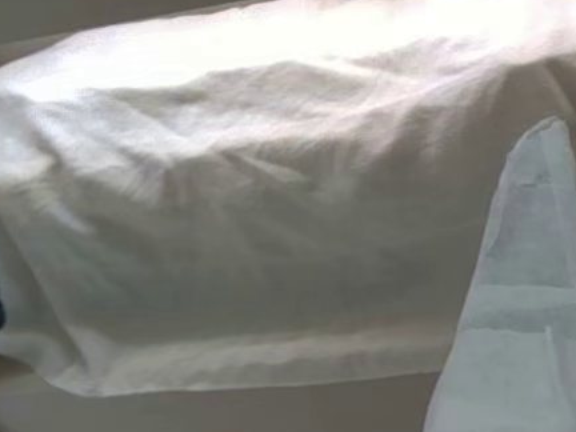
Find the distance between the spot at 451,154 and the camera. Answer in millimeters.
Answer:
about 793 mm
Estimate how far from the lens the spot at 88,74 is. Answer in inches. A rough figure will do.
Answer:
about 40 in
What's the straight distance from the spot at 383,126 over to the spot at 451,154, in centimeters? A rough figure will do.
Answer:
about 7 cm
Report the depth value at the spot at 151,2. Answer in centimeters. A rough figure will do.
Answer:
about 63 cm
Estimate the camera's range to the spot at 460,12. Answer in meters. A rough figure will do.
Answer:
about 0.85 m
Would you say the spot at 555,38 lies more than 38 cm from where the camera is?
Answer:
yes
